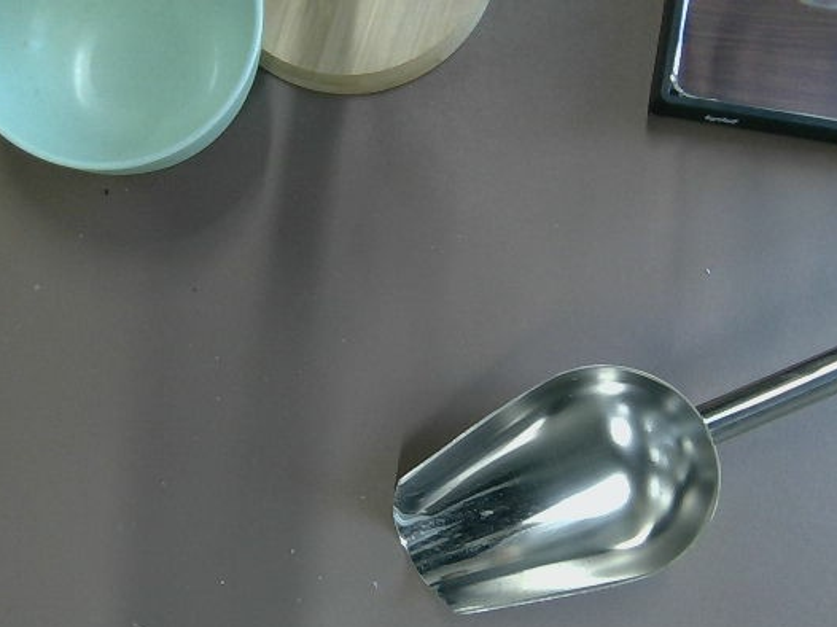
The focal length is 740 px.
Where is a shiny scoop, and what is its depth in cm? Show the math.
Position in the image: (560, 486)
Edges: (635, 369), (678, 554)
Size in pixels = √((678 - 635)² + (554 - 369)²) = 190 px
Real size ≈ 8.6 cm
Depth = focal length · real size / size in pixels = 740 · 8.6 / 190 = 33.5 cm
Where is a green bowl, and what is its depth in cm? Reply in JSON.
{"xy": [109, 72], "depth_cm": 36.0}
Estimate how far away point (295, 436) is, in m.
0.363
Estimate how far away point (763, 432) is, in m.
0.363
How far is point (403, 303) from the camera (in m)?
0.364
